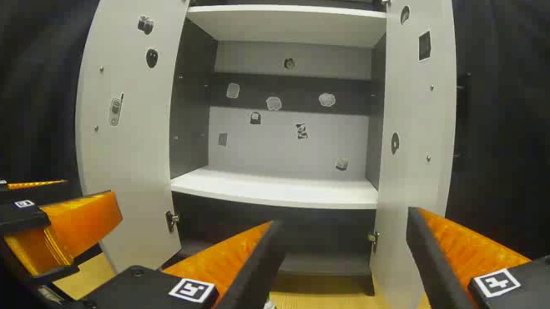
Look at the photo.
Question: Determine whether pixel 175,258 or pixel 506,47 is closer to the camera.
Answer: pixel 175,258

Question: What is the depth value of pixel 529,38, in inches? Roughly is fine. Number only.
Answer: 27

Question: Answer this for the image: pixel 118,132 closer to the camera than pixel 364,12? Reply YES or NO.
Answer: YES.

